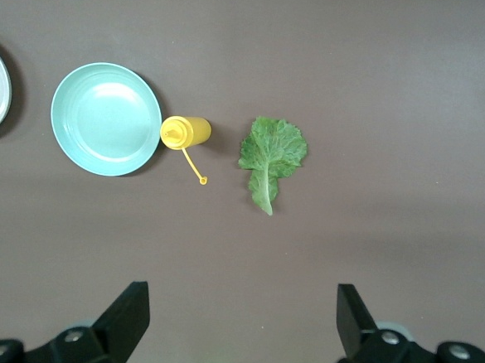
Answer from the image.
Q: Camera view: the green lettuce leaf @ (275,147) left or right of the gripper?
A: right
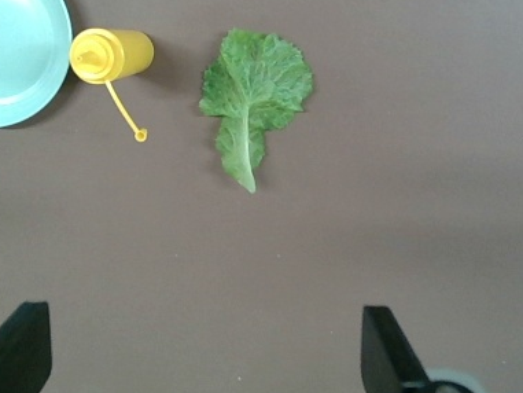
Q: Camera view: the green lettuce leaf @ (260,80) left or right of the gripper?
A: right
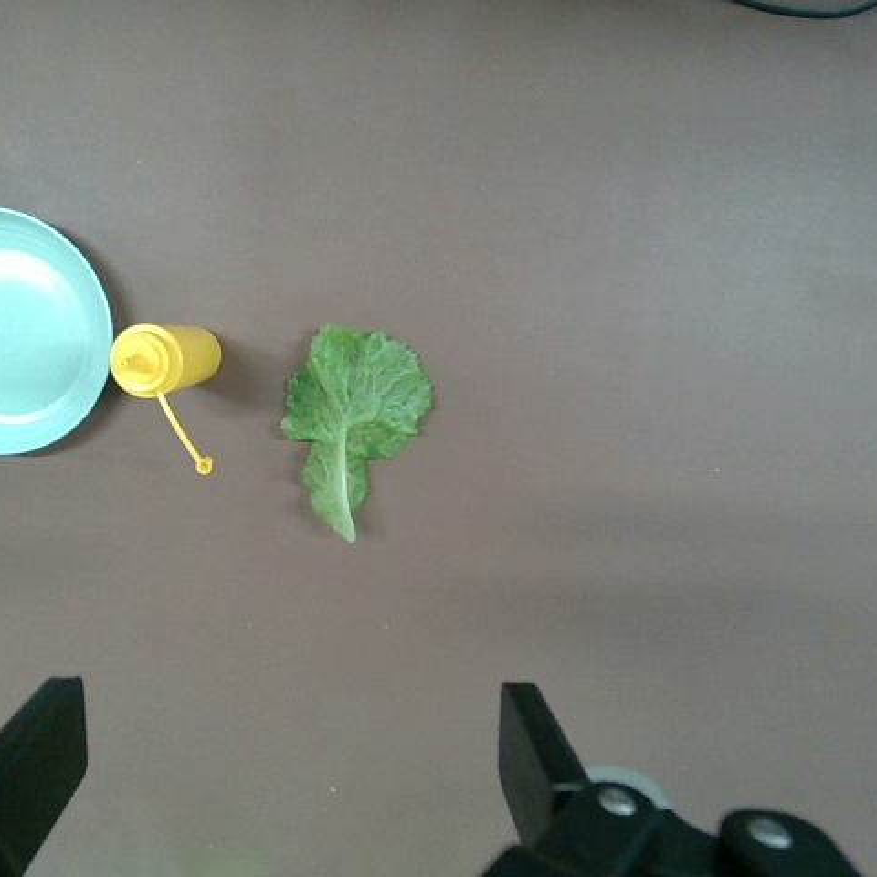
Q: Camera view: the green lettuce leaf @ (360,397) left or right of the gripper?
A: right
